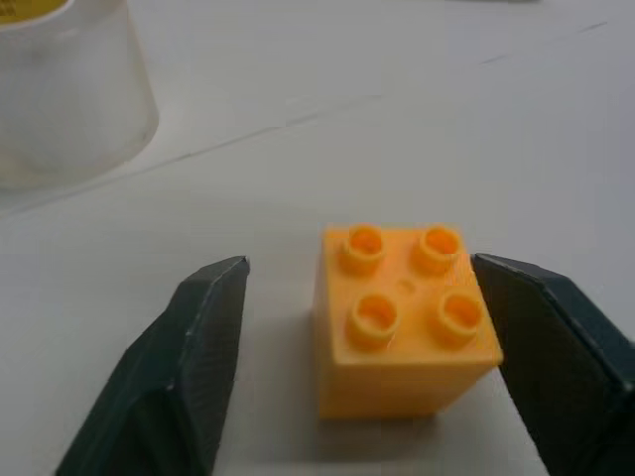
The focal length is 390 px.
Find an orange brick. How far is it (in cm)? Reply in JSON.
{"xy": [406, 319], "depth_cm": 7.6}
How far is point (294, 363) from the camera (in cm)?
9.9
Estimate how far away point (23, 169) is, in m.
0.147
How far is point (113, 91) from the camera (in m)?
0.135
